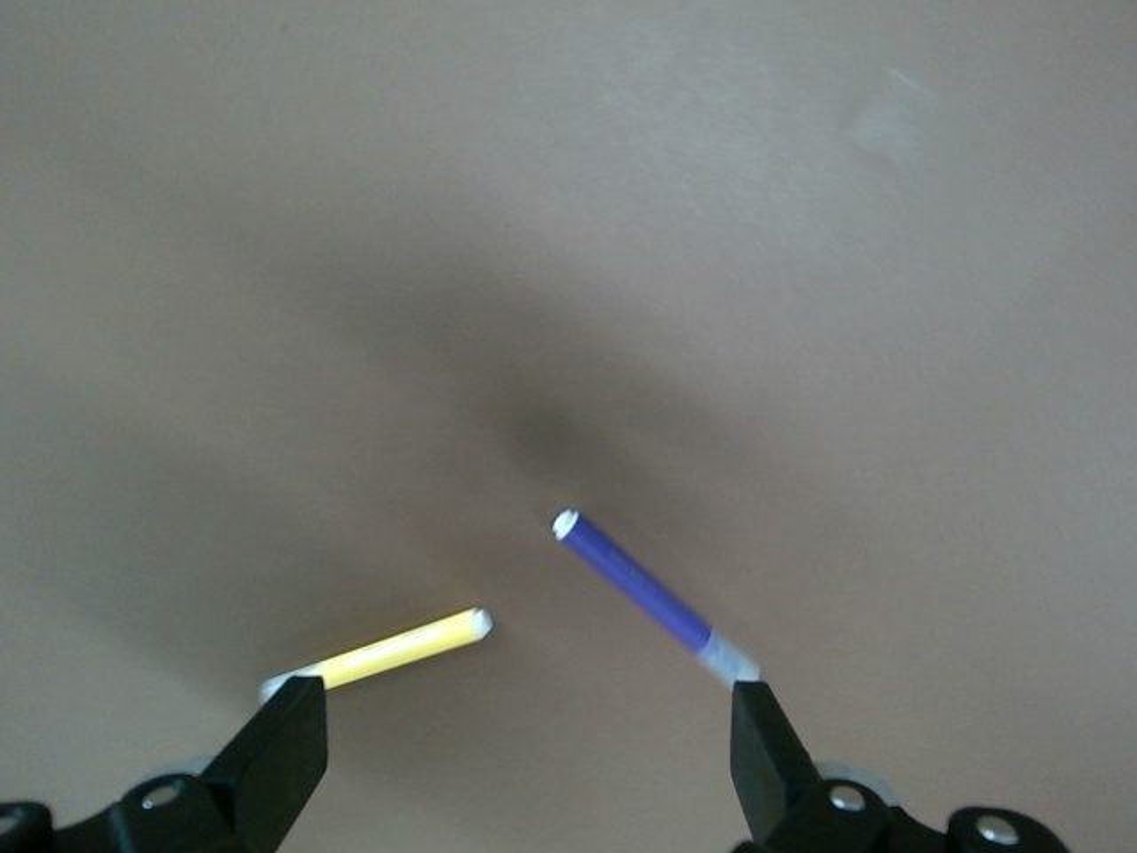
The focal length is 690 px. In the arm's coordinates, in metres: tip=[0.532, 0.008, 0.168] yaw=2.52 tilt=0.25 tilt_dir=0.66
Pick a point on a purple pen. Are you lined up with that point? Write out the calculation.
Purple pen: at (716, 653)
Where the gripper would land: (578, 447)
Error right in the picture ≈ 0.070 m
Error up in the picture ≈ -0.111 m
Picture right, in the arm's axes = (cos(yaw), sin(yaw)) = (cos(2.52), sin(2.52)) = (-0.813, 0.582)
Picture up, in the arm's axes = (-sin(yaw), cos(yaw)) = (-0.582, -0.813)
Move = error right × picture right + error up × picture up = 0.070 × (-0.813, 0.582) + (-0.111) × (-0.582, -0.813) = (0.008, 0.131) m
Goal = tip + move = (0.532, 0.008) + (0.008, 0.131) = (0.540, 0.139) m
Distance to move = √(0.008² + 0.131²) = 0.131 m
Lined up (within 0.02 m)? 0.131 ≥ 0.02, so no
